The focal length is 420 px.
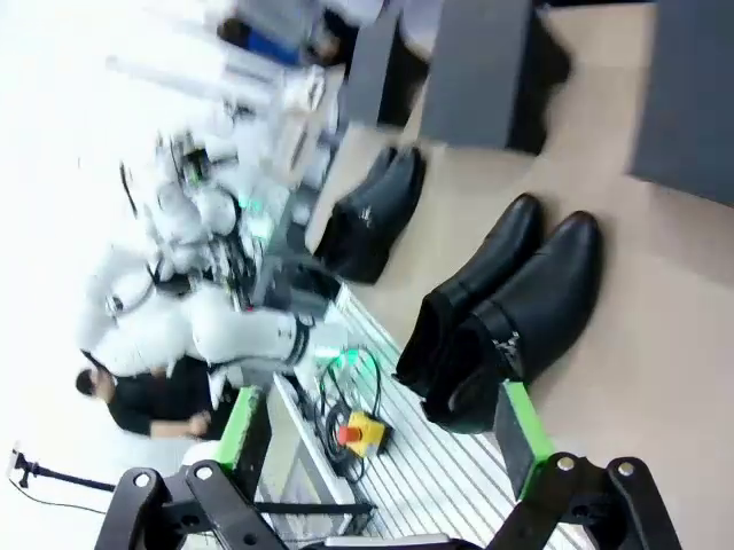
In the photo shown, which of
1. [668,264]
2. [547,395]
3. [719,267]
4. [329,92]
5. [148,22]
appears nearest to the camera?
[719,267]

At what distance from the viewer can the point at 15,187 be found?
2695mm

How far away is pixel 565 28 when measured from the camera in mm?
484

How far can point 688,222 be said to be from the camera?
31.0 centimetres

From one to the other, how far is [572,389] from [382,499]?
22.29 inches

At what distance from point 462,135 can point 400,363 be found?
1.051 ft

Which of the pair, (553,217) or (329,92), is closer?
(553,217)

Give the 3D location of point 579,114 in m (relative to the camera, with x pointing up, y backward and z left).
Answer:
(0.215, -0.448, -0.267)

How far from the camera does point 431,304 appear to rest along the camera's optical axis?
467 millimetres

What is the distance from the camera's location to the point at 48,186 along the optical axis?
112.42 inches

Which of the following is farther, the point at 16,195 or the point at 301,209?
the point at 16,195

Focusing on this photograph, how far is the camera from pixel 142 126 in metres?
3.270

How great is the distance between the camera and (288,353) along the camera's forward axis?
1.001 m

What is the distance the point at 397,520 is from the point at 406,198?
62.2 cm

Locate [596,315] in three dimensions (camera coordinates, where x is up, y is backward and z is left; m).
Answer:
(-0.033, -0.382, -0.235)

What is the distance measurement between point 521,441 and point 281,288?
7.743 ft

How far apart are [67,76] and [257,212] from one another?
2.730 metres

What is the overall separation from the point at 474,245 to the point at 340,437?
0.479 metres

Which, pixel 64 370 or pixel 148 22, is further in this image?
pixel 148 22

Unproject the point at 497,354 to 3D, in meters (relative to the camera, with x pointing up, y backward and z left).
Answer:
(-0.068, -0.385, -0.124)

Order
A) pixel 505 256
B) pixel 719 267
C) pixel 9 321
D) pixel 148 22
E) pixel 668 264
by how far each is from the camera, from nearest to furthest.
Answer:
pixel 719 267 < pixel 668 264 < pixel 505 256 < pixel 9 321 < pixel 148 22

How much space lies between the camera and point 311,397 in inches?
43.87

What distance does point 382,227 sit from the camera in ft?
2.345
